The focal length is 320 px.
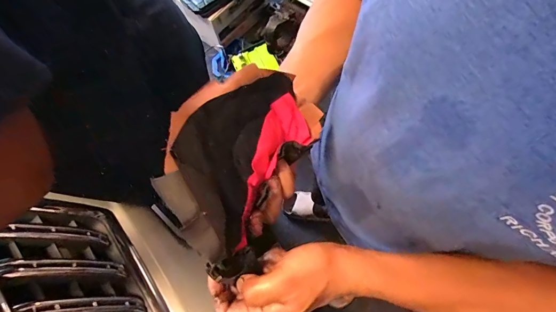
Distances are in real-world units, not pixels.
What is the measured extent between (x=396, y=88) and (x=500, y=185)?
0.09 metres

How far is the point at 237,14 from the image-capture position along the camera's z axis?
1527 millimetres

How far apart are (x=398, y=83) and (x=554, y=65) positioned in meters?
0.10

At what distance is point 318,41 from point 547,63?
0.804ft

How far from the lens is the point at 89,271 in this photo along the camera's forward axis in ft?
1.42

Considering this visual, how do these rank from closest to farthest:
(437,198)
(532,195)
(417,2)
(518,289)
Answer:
(532,195) → (417,2) → (437,198) → (518,289)

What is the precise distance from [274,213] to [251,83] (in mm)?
122

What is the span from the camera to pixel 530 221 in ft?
0.61

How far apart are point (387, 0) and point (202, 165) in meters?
0.18

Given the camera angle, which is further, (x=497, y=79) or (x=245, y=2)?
(x=245, y=2)

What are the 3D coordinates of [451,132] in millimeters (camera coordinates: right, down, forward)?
(112, -15, 206)

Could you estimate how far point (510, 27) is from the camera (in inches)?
6.18

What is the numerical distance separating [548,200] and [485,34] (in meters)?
0.09

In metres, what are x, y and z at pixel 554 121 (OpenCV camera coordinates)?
(0.132, -0.016, 0.153)

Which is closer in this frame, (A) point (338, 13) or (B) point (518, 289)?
(B) point (518, 289)

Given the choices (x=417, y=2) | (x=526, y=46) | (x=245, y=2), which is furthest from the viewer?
(x=245, y=2)

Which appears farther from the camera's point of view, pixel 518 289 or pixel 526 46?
pixel 518 289

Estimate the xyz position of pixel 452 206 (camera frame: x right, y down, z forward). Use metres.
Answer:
(0.126, 0.037, 0.232)

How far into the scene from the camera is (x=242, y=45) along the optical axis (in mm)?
1567

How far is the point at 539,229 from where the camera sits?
0.18 m

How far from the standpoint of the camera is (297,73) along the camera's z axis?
0.36 metres

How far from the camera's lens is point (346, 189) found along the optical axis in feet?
1.15

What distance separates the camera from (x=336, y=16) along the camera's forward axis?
1.204 ft
